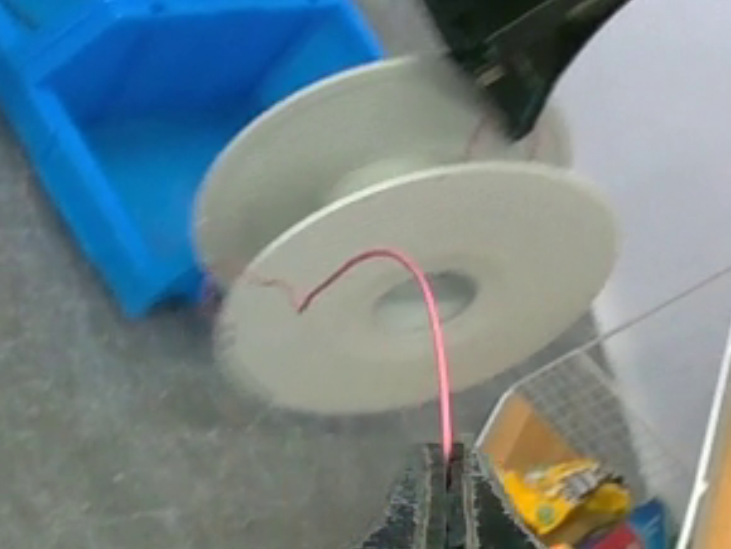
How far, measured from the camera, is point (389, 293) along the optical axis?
46.3 centimetres

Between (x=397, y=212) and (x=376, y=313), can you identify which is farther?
(x=376, y=313)

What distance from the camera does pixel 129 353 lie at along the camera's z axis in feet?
1.98

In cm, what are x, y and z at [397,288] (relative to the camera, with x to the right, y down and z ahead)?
(1.5, 0.7, 46.2)

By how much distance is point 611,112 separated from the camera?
3.205 ft

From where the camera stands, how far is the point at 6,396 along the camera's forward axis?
0.54 m

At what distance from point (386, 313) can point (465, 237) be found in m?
0.06

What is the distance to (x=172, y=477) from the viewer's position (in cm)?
57.5

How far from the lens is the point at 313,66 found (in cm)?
73.9

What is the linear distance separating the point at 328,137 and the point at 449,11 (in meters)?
0.08

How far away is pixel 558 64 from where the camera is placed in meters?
0.43

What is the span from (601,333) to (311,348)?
504 millimetres

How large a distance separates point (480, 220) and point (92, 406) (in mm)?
266

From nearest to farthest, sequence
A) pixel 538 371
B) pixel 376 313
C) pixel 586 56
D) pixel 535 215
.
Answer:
pixel 535 215 < pixel 376 313 < pixel 538 371 < pixel 586 56

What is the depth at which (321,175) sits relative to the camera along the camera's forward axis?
0.46 metres

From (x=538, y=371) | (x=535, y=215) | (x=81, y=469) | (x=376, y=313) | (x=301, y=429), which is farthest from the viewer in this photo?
(x=538, y=371)

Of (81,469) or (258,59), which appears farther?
(258,59)

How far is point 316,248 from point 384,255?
0.107ft

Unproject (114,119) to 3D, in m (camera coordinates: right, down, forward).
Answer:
(-0.164, -0.101, 0.677)

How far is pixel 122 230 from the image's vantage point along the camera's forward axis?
1.873 ft

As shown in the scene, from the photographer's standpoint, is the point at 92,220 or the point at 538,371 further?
the point at 538,371

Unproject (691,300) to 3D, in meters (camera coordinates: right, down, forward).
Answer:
(0.295, 0.024, 0.871)

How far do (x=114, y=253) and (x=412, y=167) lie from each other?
0.668 feet
